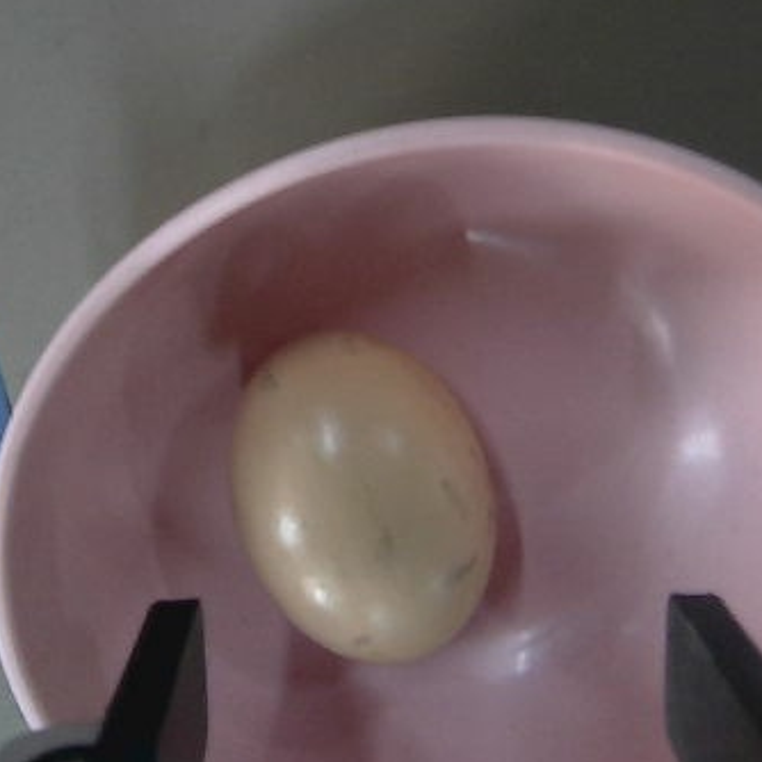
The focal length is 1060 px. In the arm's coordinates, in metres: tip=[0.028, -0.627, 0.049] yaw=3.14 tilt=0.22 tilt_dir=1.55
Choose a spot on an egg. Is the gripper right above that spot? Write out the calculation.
Egg: at (359, 471)
Spot straight below the gripper: (426, 615)
Error right in the picture ≈ -0.010 m
Error up in the picture ≈ 0.024 m
Picture right, in the arm's axes = (cos(yaw), sin(yaw)) = (cos(3.14), sin(3.14)) = (-1.000, 0.002)
Picture up, in the arm's axes = (-sin(yaw), cos(yaw)) = (-0.002, -1.000)
Move = error right × picture right + error up × picture up = -0.010 × (-1.000, 0.002) + 0.024 × (-0.002, -1.000) = (0.010, -0.024) m
Goal = tip + move = (0.028, -0.627) + (0.010, -0.024) = (0.038, -0.651) m
Length of the move = √(0.010² + (-0.024)²) = 0.026 m
Lined up (within 0.02 m)? 0.026 ≥ 0.02, so no
